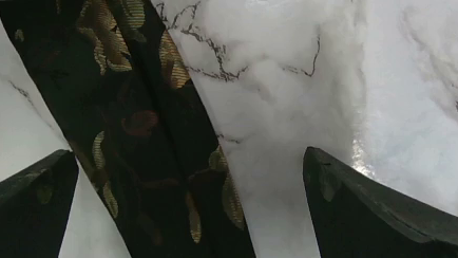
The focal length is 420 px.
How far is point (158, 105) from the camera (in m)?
0.149
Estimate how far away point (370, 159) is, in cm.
15.0
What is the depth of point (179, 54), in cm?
15.2
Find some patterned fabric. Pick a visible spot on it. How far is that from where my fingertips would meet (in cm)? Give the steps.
Where the fingertips would meet: at (187, 158), depth ~ 14.9 cm
Patterned fabric: at (97, 49), depth ~ 14.1 cm
Ahead = object depth - fingertip depth = 14.1 - 14.9 = -0.8 cm
Right of the fingertips ~ -3.0 cm
Down from the fingertips ~ -3.8 cm
Straight-line distance = sqrt(ahead**2 + right**2 + down**2) = sqrt((-0.8)**2 + (-3.0)**2 + (-3.8)**2) = 4.9 cm
